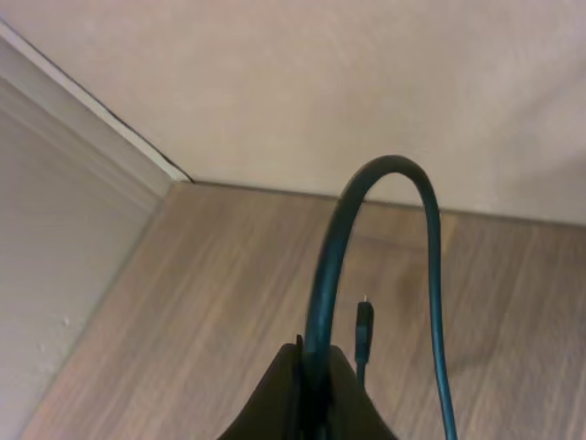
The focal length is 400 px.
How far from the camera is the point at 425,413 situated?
0.824 ft

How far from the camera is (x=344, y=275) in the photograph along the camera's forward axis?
1.108 feet

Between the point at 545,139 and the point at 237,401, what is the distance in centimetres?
29.3

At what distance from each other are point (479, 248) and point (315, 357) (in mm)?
250

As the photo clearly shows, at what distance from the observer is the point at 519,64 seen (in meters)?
0.178

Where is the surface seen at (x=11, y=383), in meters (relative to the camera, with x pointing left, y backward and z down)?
(0.306, -0.445, 0.178)

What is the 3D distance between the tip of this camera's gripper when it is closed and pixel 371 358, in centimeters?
21.2

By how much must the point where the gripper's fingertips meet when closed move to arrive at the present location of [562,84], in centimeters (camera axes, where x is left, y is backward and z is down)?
(-12.1, -8.3, -9.8)

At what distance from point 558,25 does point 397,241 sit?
0.200m

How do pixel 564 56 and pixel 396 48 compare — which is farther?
pixel 396 48

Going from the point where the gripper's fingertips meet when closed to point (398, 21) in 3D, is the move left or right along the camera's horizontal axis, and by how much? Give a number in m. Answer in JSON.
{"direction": "right", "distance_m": 0.046}

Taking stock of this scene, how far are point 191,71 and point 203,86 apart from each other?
1.5 cm

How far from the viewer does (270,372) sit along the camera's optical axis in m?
0.077

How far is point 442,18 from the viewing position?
0.578 feet

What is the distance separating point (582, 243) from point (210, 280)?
0.330 meters

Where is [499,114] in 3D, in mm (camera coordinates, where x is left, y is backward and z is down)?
(-113, -210, -58)

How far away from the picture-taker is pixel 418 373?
26.6 centimetres

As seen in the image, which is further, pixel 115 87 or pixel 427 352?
pixel 115 87

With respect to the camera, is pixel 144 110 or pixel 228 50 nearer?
pixel 228 50

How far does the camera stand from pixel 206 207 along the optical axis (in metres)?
0.491

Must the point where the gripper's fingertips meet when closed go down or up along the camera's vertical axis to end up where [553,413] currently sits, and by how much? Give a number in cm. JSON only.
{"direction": "down", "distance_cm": 7.6}

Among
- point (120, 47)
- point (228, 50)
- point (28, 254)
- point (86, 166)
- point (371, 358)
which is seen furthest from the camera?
point (86, 166)

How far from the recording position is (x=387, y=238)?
334mm

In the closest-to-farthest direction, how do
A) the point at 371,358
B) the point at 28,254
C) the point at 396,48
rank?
the point at 396,48, the point at 371,358, the point at 28,254

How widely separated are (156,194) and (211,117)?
0.219 m

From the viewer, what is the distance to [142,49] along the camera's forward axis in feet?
1.017

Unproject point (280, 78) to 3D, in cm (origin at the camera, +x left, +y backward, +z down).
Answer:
(0.8, -26.9, -9.6)
